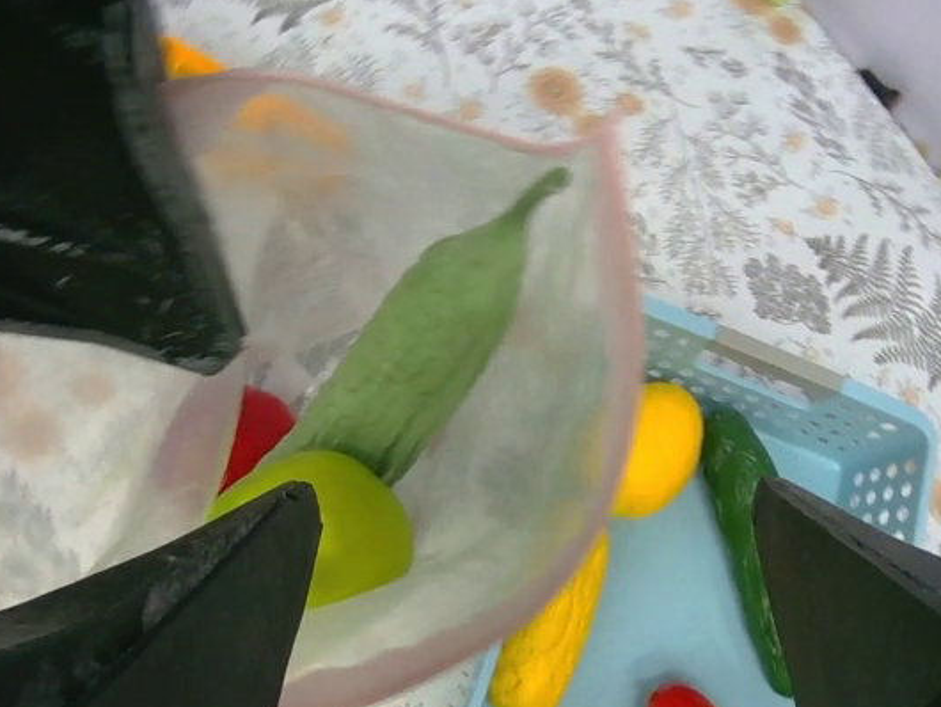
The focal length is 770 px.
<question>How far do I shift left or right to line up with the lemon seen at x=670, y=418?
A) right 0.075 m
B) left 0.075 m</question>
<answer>A)</answer>
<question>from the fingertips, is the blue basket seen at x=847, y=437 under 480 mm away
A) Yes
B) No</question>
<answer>A)</answer>
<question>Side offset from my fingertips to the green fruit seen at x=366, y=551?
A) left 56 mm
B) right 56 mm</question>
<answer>A)</answer>
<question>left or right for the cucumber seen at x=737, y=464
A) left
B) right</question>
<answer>B)</answer>
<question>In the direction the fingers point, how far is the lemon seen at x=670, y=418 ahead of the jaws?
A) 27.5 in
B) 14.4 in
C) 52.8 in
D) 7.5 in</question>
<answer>D)</answer>
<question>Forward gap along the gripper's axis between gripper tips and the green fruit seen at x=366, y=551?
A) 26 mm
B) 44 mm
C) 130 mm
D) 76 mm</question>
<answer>B)</answer>
